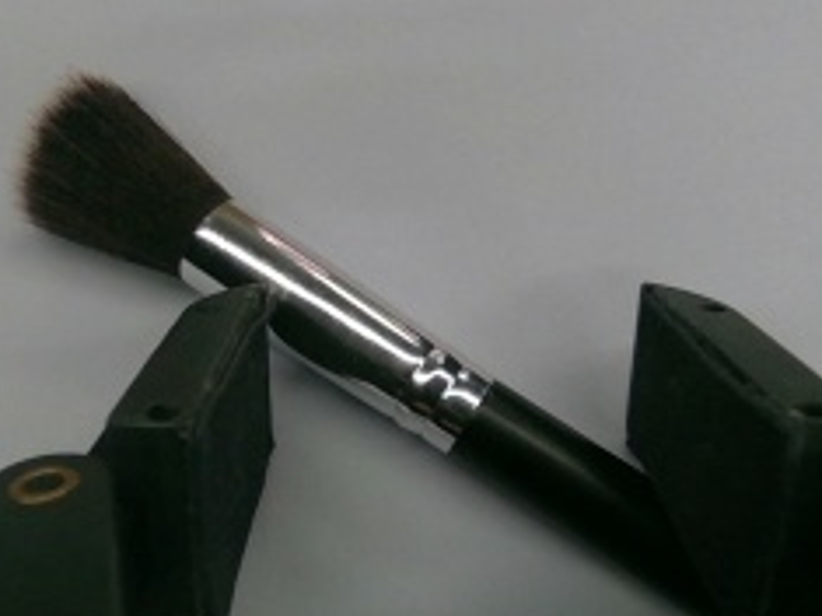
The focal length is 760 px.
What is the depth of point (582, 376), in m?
0.109
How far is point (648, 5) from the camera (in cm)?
14.0
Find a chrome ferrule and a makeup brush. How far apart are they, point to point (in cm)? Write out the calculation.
Chrome ferrule: at (334, 327), depth ≈ 9.8 cm
Makeup brush: at (120, 190), depth ≈ 10.4 cm
Difference in the image plane ≈ 3.5 cm
Depth difference = 10.4 - 9.8 = 0.6 cm
Total distance = √(difference in the image plane² + depth difference²) = √(3.5² + 0.6²) = 3.6 cm
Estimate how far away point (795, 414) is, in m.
0.066
